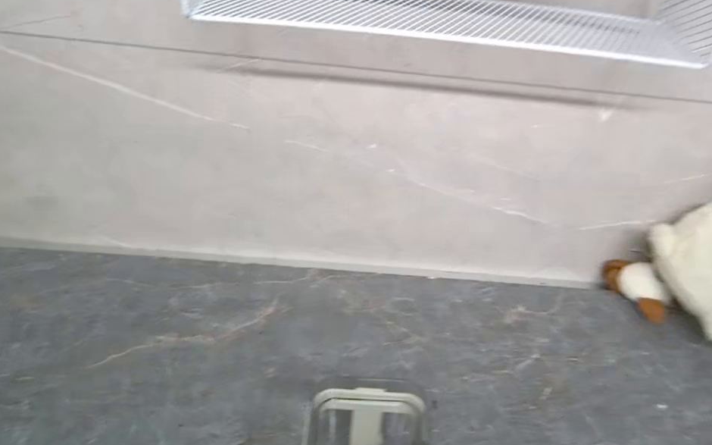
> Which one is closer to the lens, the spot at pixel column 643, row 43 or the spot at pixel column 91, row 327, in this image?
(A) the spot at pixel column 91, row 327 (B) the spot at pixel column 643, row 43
B
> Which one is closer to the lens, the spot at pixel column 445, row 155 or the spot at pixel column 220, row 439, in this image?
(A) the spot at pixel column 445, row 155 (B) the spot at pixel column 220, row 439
B
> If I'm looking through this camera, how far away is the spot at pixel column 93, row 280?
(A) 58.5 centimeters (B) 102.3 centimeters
A
